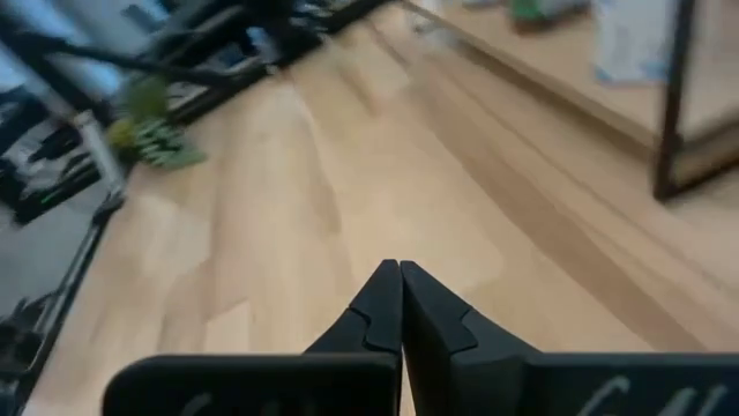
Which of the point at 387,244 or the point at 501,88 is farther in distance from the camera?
the point at 501,88

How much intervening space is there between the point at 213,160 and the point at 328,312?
36.0cm

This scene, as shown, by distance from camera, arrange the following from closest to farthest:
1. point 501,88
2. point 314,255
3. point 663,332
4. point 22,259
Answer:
point 663,332 → point 314,255 → point 501,88 → point 22,259

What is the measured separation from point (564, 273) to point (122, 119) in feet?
2.088

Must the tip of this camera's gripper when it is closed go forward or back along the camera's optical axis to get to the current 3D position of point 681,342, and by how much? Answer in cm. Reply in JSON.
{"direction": "forward", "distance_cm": 5.8}

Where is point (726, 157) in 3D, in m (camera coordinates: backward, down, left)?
(-0.194, -0.027, -0.188)

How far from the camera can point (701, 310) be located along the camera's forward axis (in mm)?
172

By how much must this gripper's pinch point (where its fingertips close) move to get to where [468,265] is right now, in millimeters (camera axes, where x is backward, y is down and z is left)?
(-131, 17, -55)

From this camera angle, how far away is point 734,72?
0.192 meters

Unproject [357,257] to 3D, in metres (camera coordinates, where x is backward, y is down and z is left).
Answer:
(-0.287, 0.036, 0.007)

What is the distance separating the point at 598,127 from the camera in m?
0.266

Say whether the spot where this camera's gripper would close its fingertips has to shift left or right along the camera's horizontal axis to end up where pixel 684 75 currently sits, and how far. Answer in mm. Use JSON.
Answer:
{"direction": "right", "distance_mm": 120}

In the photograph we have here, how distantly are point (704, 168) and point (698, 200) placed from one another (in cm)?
1.9

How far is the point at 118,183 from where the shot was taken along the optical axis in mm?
639

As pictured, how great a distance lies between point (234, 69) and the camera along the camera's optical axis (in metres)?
0.708

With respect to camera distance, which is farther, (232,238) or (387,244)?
(232,238)

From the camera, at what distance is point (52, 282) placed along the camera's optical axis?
0.480m

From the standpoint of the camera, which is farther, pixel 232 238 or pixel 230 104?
pixel 230 104

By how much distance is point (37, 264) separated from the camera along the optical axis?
54.5 centimetres

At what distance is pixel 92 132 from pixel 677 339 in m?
0.798

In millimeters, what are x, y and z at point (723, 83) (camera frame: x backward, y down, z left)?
(-190, -64, -182)

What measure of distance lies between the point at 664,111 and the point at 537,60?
0.412 ft

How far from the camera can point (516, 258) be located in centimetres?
22.9

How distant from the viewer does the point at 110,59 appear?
59.8 cm

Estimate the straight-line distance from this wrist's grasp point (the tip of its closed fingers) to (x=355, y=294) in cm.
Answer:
16.2

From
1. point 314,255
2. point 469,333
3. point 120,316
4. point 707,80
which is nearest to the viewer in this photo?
point 469,333

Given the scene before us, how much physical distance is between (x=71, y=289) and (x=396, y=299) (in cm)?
53.2
